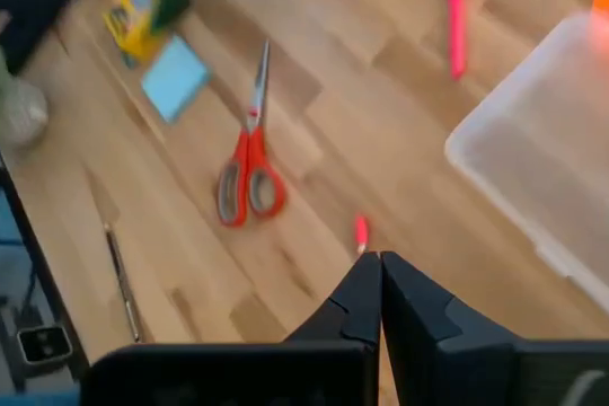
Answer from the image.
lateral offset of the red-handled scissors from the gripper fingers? 109 millimetres to the left
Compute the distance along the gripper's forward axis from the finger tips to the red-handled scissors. around 248 millimetres
